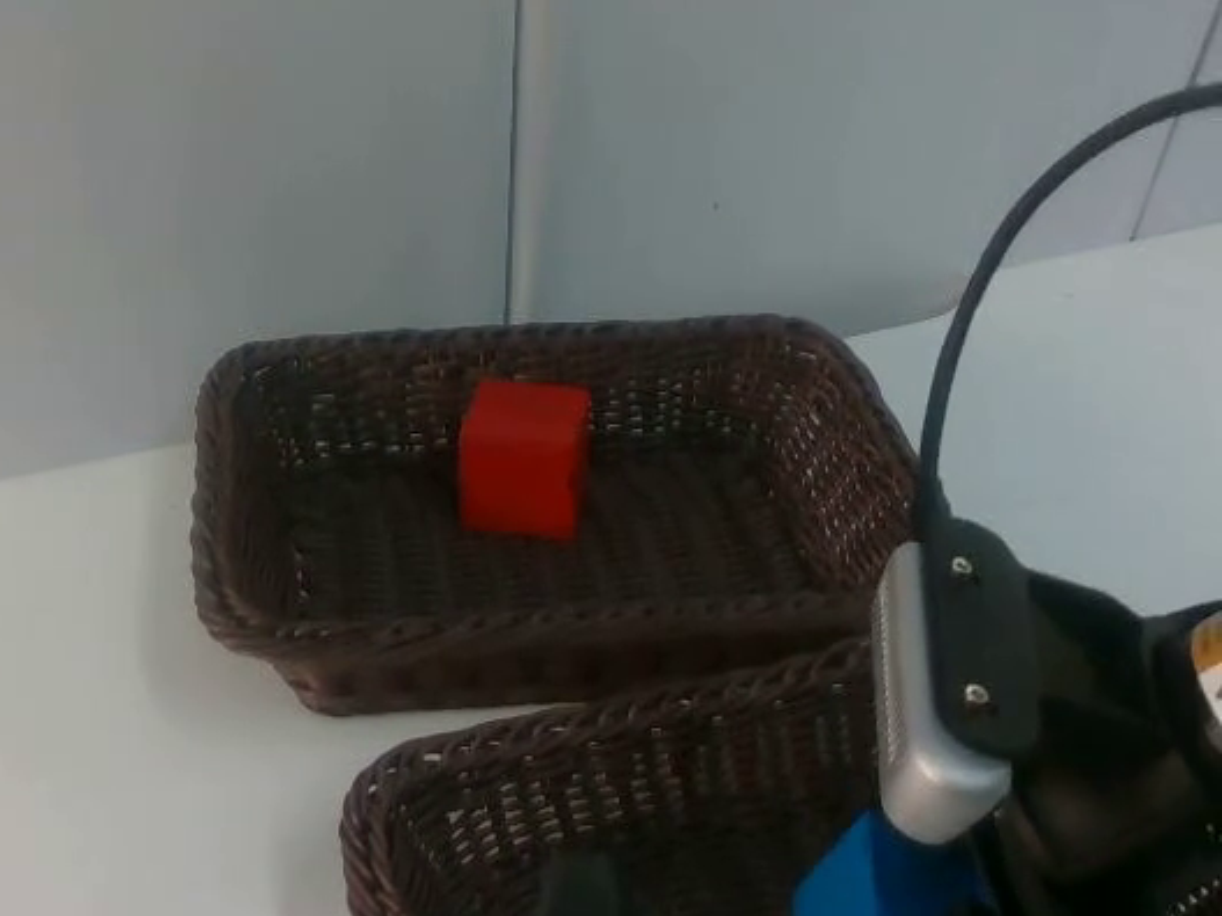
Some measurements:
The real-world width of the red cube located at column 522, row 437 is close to 2.1 inches.
